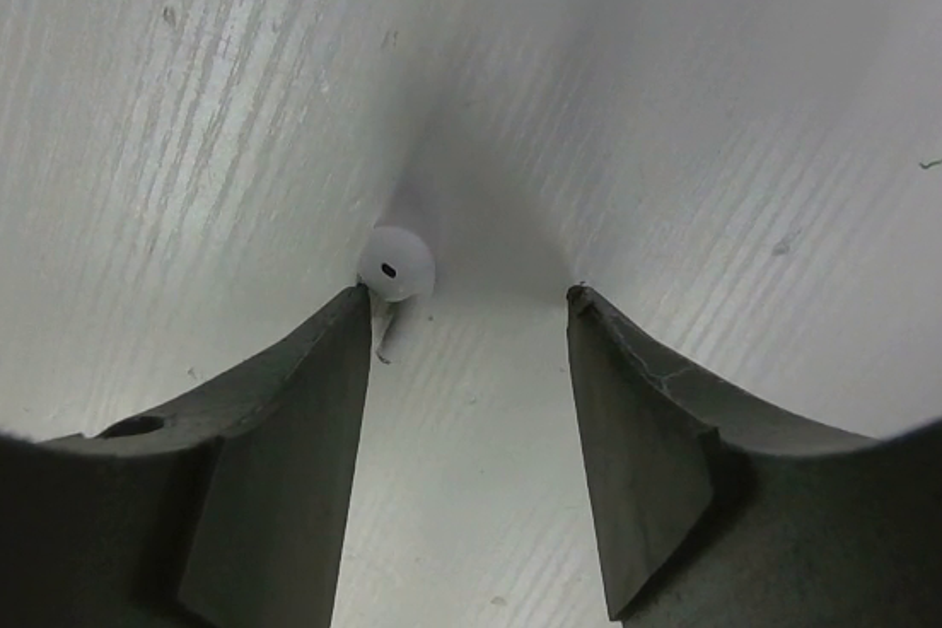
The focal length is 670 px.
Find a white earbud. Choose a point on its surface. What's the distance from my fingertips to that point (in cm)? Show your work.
Where the fingertips would meet: pixel (469, 299), depth ≈ 14.9 cm
White earbud: pixel (396, 265), depth ≈ 14.8 cm
Ahead = object depth - fingertip depth = 14.8 - 14.9 = -0.1 cm
Right of the fingertips ≈ -1.6 cm
Down from the fingertips ≈ -0.8 cm
Straight-line distance = √(ahead² + right² + down²) = √((-0.1)² + (-1.6)² + (-0.8)²) = 1.8 cm
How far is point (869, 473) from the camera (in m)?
0.042
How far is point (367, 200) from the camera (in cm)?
14.3
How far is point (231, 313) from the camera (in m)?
0.151
